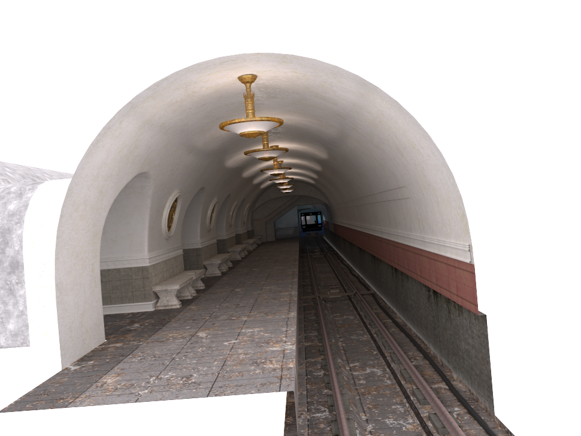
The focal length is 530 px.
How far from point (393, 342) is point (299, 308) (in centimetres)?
593

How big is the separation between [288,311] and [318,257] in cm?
2455

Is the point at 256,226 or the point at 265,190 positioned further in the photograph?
the point at 256,226

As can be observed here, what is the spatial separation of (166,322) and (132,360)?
2591 millimetres

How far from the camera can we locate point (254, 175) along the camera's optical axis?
78.0 ft

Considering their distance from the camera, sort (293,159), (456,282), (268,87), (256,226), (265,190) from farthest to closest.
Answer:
(256,226) > (265,190) > (293,159) > (268,87) > (456,282)

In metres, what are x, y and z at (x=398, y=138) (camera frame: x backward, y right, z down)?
(-8.49, 1.73, -1.26)

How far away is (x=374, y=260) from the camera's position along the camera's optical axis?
17632 mm

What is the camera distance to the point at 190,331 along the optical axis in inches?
351

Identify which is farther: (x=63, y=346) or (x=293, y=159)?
(x=293, y=159)

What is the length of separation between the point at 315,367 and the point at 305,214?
3839 centimetres

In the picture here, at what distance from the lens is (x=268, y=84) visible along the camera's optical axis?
28.8ft

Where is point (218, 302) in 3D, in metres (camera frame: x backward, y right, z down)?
(-11.83, -1.59, 1.88)

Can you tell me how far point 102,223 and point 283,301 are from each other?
13.9ft

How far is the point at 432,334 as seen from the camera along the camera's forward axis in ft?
33.4

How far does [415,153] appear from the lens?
323 inches

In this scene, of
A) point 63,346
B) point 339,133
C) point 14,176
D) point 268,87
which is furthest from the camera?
point 14,176

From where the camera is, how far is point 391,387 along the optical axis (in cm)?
878

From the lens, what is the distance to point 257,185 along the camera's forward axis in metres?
28.6

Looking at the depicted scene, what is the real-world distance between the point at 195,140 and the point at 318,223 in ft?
122

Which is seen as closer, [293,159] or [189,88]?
[189,88]

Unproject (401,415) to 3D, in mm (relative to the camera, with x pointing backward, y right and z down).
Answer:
(-7574, 1577, 2797)

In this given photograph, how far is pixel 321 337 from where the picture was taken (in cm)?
1172
